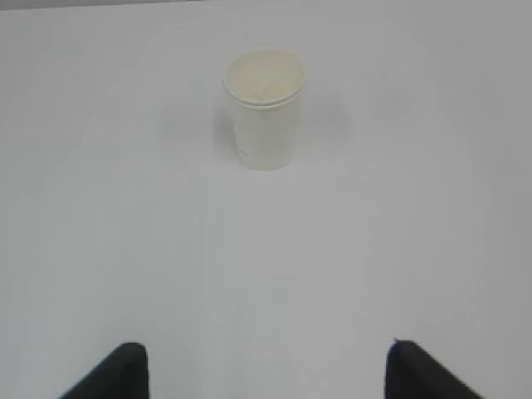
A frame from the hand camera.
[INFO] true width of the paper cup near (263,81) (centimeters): 5
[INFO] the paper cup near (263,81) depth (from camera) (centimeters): 45
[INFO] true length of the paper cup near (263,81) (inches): 4
